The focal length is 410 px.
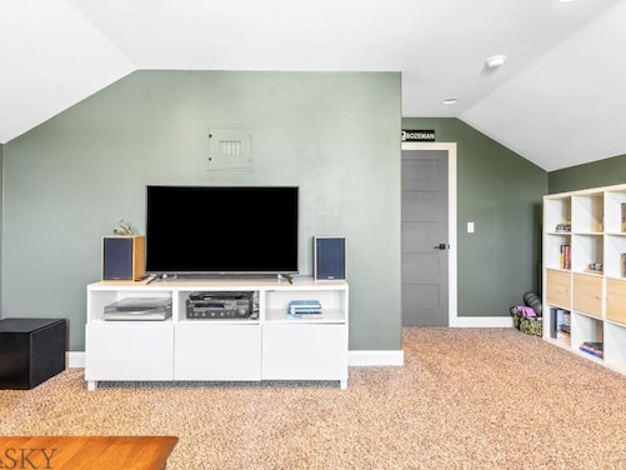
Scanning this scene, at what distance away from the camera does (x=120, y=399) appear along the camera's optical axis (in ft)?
8.28

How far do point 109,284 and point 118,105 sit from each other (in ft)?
4.62

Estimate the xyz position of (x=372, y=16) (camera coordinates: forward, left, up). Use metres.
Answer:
(2.39, -0.36, 1.30)

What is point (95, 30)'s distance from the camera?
8.34 feet

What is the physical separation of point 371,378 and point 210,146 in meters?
2.11

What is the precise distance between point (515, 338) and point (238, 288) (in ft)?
9.33

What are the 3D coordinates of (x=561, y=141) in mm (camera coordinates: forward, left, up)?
(3818, -2321, 872)

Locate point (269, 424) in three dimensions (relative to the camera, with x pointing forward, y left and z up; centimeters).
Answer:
(222, 24, -102)

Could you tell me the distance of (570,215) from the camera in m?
3.91

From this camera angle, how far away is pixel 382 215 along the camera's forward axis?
3199 mm

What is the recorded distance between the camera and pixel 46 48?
244cm

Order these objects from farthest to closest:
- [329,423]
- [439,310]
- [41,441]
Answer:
1. [439,310]
2. [329,423]
3. [41,441]

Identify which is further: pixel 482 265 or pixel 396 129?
pixel 482 265

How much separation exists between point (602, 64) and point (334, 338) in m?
2.54

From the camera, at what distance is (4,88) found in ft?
8.32

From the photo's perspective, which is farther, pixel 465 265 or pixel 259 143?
pixel 465 265

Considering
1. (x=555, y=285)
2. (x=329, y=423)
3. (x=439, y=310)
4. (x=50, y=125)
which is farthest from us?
(x=439, y=310)

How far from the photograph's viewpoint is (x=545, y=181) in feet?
14.8

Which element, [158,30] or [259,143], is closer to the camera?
[158,30]

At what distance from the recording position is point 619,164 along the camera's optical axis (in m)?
3.51

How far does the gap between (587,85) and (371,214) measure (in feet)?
5.94

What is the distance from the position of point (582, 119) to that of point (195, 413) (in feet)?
12.0

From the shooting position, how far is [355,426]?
220 centimetres
